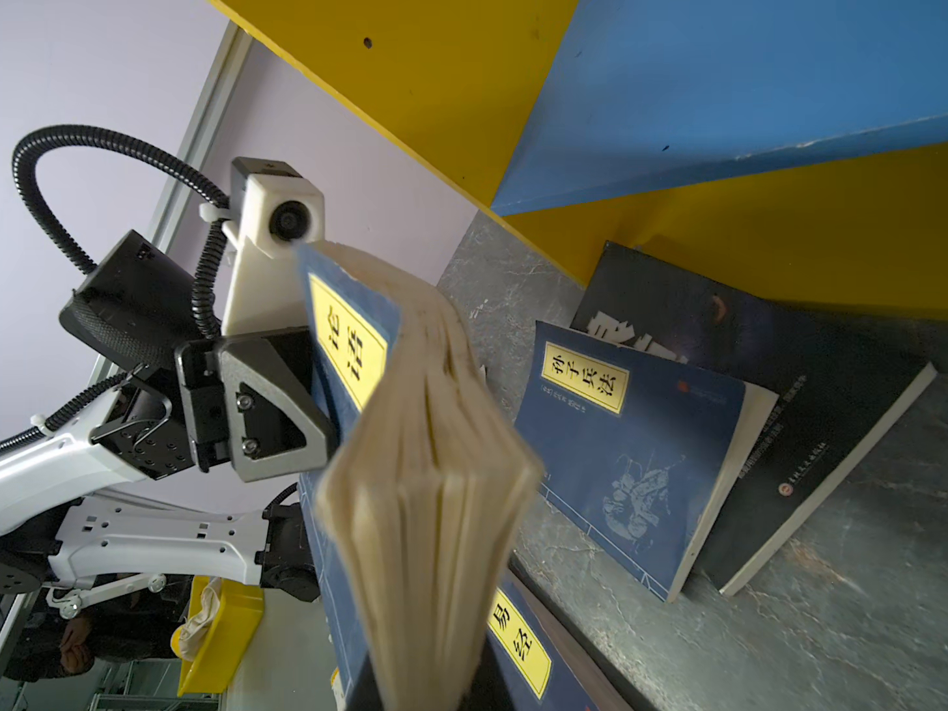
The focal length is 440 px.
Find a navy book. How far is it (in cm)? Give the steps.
Position in the image: (642, 430)
Edges: (577, 525), (658, 357)
Apparent span = √((658 - 577)² + (525 - 357)²) = 187 px
Real span ≈ 12.9 cm
Depth = focal length × real span / apparent span = 440 × 12.9 / 187 = 30.4 cm
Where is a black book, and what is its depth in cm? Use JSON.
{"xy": [846, 383], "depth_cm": 22.7}
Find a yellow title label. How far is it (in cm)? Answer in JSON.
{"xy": [590, 378], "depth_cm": 34.2}
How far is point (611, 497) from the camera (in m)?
0.310
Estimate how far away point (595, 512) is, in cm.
32.0
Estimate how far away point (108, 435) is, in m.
0.319
